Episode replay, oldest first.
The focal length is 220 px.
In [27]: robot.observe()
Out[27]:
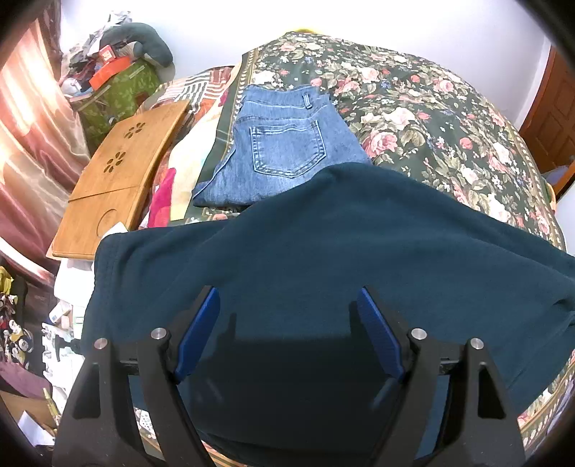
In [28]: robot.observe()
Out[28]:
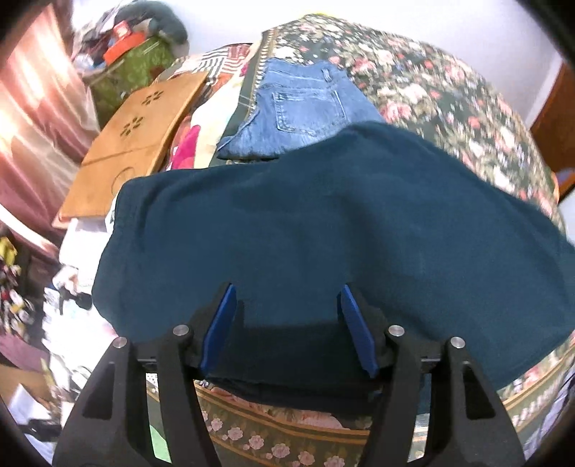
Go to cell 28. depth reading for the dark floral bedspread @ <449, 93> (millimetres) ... 273
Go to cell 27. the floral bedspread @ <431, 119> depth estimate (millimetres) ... 275
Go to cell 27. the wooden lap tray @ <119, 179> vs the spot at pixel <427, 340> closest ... spot at pixel <427, 340>
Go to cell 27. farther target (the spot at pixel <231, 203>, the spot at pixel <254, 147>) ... spot at pixel <254, 147>
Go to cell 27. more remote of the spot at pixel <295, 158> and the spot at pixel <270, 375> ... spot at pixel <295, 158>
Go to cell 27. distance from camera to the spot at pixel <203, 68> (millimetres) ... 1105
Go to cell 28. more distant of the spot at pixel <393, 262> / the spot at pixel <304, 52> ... spot at pixel <304, 52>
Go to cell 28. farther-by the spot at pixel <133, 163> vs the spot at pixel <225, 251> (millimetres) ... 193
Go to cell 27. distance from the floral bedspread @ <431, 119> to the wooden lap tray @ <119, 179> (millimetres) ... 640
